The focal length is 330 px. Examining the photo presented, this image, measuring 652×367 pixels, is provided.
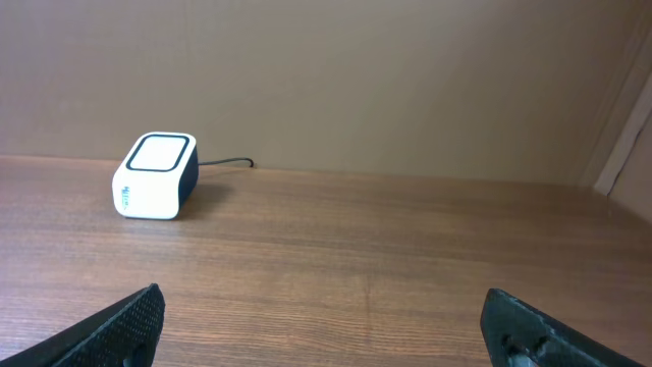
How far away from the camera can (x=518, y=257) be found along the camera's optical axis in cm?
42.7

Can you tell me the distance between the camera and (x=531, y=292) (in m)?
0.371

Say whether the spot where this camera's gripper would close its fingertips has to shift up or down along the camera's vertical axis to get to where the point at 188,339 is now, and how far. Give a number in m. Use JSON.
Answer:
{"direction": "down", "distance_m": 0.105}

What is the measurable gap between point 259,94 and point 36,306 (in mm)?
412

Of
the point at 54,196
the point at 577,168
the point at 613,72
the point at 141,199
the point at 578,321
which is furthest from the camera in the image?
the point at 577,168

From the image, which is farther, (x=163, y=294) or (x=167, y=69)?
(x=167, y=69)

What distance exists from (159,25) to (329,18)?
27.4cm

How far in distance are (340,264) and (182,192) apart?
0.249 m

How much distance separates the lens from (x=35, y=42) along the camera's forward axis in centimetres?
53.9

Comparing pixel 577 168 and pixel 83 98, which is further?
pixel 577 168

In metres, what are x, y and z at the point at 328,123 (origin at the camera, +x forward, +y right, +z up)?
(0.599, 0.010, 0.105)

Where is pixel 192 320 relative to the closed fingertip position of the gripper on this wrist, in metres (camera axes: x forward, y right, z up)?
(0.215, -0.123, -0.095)

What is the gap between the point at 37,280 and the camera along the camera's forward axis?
1.122 ft

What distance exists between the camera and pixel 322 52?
1.788 feet

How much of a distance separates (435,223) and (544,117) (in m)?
0.309

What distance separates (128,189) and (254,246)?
0.187 metres

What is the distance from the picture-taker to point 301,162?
0.634 meters

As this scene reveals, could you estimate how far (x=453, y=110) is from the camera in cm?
58.6

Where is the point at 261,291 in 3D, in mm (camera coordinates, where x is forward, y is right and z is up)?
(348, -65, -115)

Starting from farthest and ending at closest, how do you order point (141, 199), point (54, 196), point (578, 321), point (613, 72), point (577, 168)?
point (577, 168)
point (613, 72)
point (54, 196)
point (141, 199)
point (578, 321)

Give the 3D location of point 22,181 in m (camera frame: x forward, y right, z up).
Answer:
(0.535, -0.490, 0.000)

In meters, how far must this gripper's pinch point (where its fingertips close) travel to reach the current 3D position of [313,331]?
0.236

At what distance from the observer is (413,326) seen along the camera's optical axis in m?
0.318

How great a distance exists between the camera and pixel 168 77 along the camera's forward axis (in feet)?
1.852

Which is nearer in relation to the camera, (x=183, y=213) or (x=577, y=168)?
(x=183, y=213)

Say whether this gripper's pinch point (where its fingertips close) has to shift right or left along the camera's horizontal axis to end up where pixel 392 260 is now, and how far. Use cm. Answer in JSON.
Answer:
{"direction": "right", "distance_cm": 8.6}

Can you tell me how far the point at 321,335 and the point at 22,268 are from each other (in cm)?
33.4
